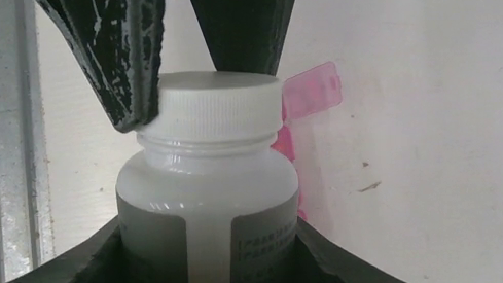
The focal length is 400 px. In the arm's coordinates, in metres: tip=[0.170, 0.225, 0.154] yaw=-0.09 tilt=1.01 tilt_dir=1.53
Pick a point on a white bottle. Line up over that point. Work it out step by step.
White bottle: pixel (207, 198)
Where the gripper would land: (210, 218)
Error right in the picture ≈ 0.005 m
Error up in the picture ≈ 0.004 m
Picture right, in the arm's axes = (cos(yaw), sin(yaw)) = (cos(-0.09), sin(-0.09)) = (0.996, -0.090)
Picture up, in the arm's axes = (-sin(yaw), cos(yaw)) = (0.090, 0.996)
Move = error right × picture right + error up × picture up = 0.005 × (0.996, -0.090) + 0.004 × (0.090, 0.996) = (0.005, 0.004) m
Target = tip + move = (0.170, 0.225) + (0.005, 0.004) = (0.175, 0.229) m
Length of the move = √(0.005² + 0.004²) = 0.006 m
Lined up already (within 0.02 m)? 0.006 < 0.02, so yes
